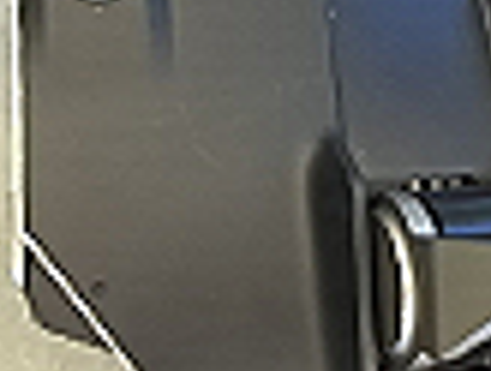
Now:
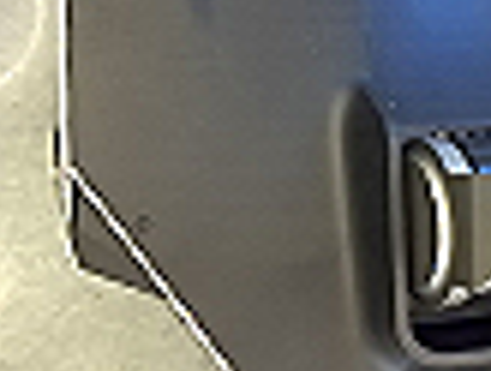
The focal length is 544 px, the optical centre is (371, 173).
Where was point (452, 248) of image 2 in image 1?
[416, 314]
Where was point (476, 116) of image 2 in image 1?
[449, 163]
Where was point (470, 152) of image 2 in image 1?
[434, 209]
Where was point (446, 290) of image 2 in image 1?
[410, 356]
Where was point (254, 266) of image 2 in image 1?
[216, 328]
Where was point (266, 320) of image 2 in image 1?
out of view
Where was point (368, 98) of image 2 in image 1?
[333, 152]
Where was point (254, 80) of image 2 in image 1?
[217, 135]
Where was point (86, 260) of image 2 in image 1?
[45, 321]
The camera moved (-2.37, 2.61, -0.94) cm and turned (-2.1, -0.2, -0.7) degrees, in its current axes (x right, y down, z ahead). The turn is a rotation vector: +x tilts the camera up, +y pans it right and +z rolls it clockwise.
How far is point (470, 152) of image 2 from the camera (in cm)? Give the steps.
In image 1: (434, 209)
Lens distortion: small
Without the rotation = (434, 209) rotated by (2.1, 0.2, 0.7) degrees = (435, 190)
Disparity in y = 190 - 152 = 38 px
Pixels from centre = 190 - 173 = 17 px
Depth = (focal length * move down - pixels from centre * move ahead) / disparity = (544 * 2.61 - 17 * (-0.94)) / 38 = (1419.84 - (-15.98)) / 38 = 1435.82 / 38 = 37.8 cm
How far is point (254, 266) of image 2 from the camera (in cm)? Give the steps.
In image 1: (216, 328)
Lens distortion: small
Without the rotation = (216, 328) rotated by (2.1, 0.2, 0.7) degrees = (218, 305)
Disparity in y = 305 - 266 = 39 px
Pixels from centre = 305 - 173 = 132 px
Depth = (focal length * move down - pixels from centre * move ahead) / disparity = (544 * 2.61 - 132 * (-0.94)) / 39 = (1419.84 - (-124.08)) / 39 = 1543.92 / 39 = 39.6 cm
